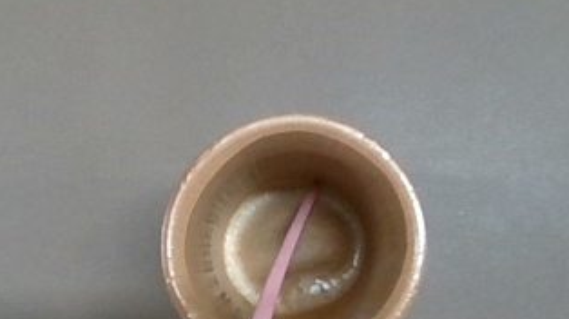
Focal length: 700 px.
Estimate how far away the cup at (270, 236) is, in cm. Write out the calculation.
Actual size: about 8.1 cm
Opposite edges: (170, 201), (416, 288)
Size in the image = sqrt((416 - 170)^2 + (288 - 201)^2) = 261 px
Distance = focal length * actual size / size in the image = 700 * 8.1 / 261 = 21.7 cm
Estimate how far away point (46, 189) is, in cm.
34.6
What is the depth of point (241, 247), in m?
0.338
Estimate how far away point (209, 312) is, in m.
0.239
